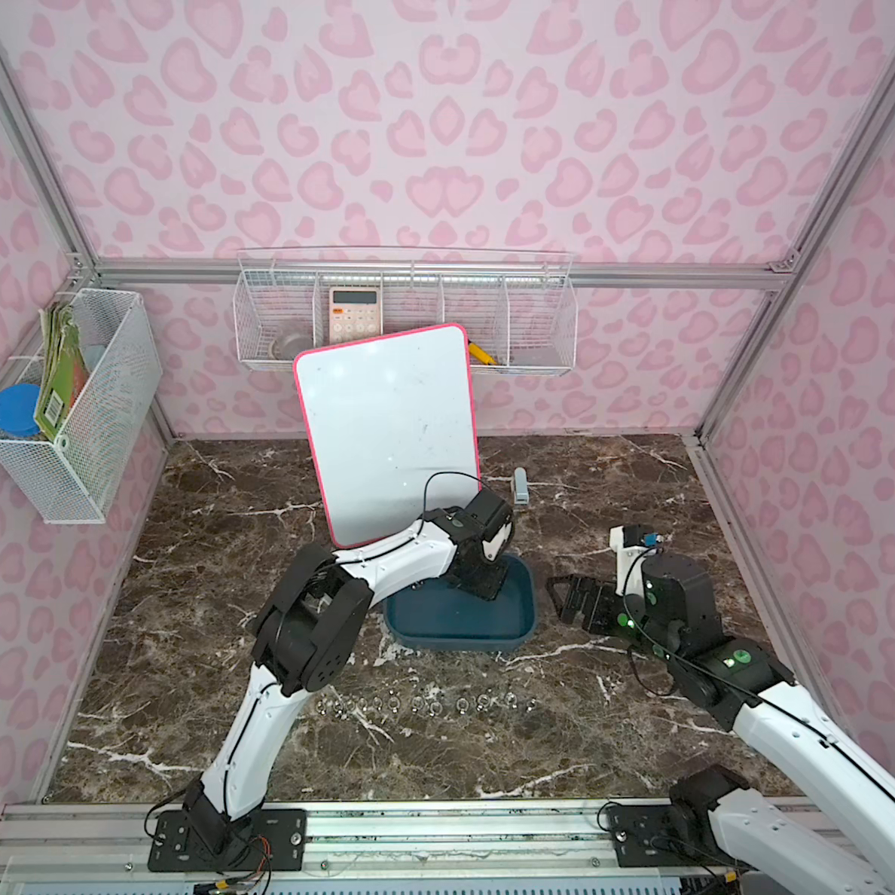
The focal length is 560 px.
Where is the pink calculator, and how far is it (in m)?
(354, 312), 0.961 m
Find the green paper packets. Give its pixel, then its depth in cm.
(72, 380), 74.7 cm
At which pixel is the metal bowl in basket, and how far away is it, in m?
(284, 347), 0.947 m
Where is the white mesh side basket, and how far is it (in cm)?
(76, 477), 74.2 cm
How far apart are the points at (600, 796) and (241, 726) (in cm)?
51.2
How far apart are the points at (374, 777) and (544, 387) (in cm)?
79.9
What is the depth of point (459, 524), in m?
0.75
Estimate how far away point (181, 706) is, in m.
0.87
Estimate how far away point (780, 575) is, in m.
1.05
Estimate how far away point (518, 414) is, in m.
1.24
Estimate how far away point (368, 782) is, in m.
0.80
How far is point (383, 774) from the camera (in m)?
0.81
